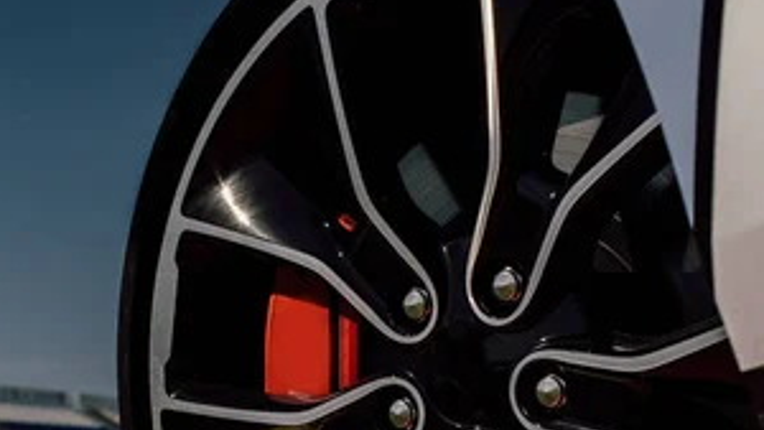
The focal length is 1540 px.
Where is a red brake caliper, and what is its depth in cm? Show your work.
Pixel: (306, 339)
Edges: (299, 270), (314, 398)
Apparent span = sqrt((314 - 299)^2 + (398 - 270)^2) = 129 px
Real span ≈ 7.5 cm
Distance from the camera = focal length * real span / apparent span = 1540 * 7.5 / 129 = 89.5 cm
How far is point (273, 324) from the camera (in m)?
0.919
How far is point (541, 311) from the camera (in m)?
0.771
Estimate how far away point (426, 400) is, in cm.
80.0
